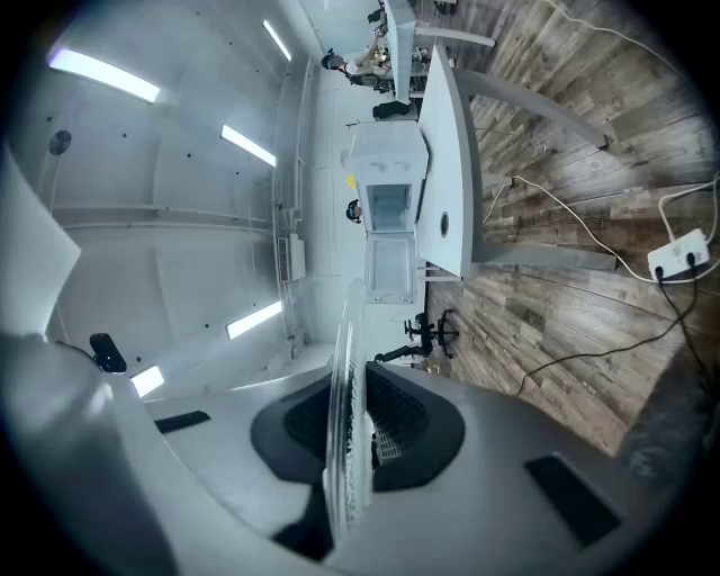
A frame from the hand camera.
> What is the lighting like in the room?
Bright, cool white ceiling lights
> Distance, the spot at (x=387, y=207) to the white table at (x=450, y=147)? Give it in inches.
Approximately 24.7in
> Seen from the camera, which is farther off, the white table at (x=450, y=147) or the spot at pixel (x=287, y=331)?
The spot at pixel (x=287, y=331)
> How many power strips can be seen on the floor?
There is one power strip on the floor.
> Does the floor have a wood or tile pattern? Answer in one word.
Wood
